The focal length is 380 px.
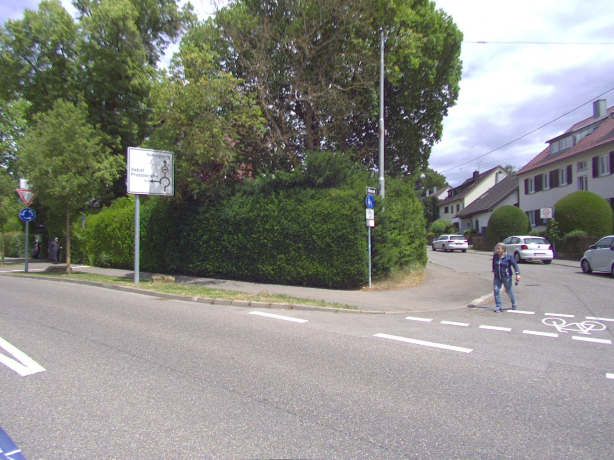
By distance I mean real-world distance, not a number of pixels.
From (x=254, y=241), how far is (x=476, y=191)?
52285 millimetres

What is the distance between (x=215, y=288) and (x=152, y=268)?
7.82 metres

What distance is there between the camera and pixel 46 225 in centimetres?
2910

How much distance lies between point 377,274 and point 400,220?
8.28 ft

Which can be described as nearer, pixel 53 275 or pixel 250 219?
pixel 250 219

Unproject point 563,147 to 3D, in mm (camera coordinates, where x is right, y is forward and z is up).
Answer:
(20358, 31623, 6410)

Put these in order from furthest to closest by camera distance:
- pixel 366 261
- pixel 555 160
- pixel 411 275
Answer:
pixel 555 160 > pixel 411 275 > pixel 366 261

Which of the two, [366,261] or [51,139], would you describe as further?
[51,139]

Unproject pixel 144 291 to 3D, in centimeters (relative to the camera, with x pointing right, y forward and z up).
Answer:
(-468, 1073, -172)

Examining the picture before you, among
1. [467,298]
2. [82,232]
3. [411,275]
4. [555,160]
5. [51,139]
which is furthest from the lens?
[555,160]

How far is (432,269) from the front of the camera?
1639 cm

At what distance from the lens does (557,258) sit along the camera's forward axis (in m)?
22.5

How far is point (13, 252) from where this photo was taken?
3336 cm

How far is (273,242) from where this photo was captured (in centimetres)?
1332

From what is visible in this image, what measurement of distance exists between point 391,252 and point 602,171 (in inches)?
876

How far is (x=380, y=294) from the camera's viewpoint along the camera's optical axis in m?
10.7

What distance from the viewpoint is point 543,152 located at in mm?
35527

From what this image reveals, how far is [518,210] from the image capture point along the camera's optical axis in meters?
31.2

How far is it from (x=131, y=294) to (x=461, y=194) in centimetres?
5715

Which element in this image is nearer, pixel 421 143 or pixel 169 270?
pixel 169 270

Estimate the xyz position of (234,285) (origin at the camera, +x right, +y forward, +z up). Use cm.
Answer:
(-248, 1290, -183)

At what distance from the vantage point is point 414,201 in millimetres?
15760

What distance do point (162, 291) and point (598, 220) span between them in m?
23.0
